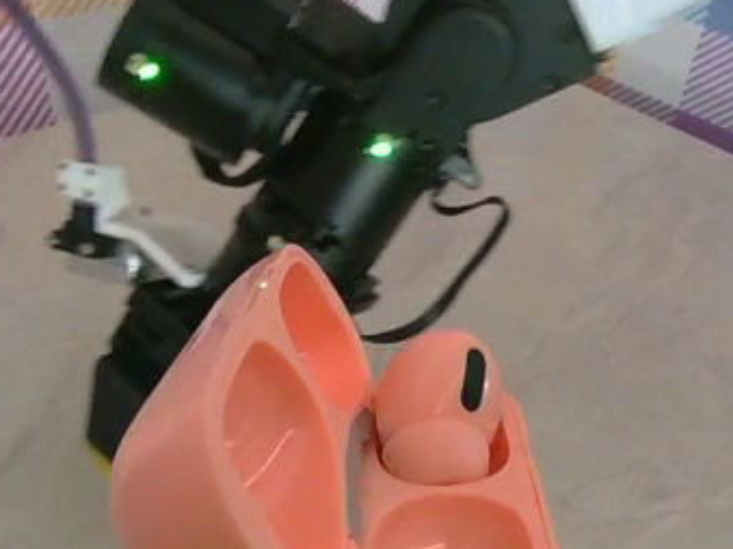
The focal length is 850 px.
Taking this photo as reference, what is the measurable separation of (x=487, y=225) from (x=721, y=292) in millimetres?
179

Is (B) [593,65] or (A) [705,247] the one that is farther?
(A) [705,247]

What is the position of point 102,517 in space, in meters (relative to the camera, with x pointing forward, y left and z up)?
(0.412, 0.125, -0.117)

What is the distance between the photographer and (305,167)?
1.072 ft

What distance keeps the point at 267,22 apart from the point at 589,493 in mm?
286

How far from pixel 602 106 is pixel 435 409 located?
0.810 metres

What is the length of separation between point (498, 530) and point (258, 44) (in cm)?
25.3

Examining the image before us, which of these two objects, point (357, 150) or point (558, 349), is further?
point (558, 349)

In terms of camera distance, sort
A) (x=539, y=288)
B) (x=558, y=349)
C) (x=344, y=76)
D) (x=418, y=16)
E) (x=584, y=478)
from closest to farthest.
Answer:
(x=418, y=16)
(x=344, y=76)
(x=584, y=478)
(x=558, y=349)
(x=539, y=288)

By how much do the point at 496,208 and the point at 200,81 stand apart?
1.312ft

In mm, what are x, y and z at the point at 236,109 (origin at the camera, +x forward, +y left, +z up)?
(308, 45, 58)

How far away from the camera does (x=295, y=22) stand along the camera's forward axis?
0.979ft

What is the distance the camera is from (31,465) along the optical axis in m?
0.436

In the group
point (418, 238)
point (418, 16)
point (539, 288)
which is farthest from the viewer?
point (418, 238)

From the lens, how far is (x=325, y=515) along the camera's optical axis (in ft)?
0.237

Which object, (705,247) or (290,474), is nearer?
(290,474)

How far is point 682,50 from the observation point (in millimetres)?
868

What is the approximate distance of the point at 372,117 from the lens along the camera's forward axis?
11.52 inches

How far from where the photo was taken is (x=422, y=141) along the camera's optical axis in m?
0.300

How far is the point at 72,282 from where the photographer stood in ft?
1.840

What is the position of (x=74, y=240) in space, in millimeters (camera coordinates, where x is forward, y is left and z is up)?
(371, 122, 14)

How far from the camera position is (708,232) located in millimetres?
660

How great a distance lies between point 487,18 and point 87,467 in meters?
0.303
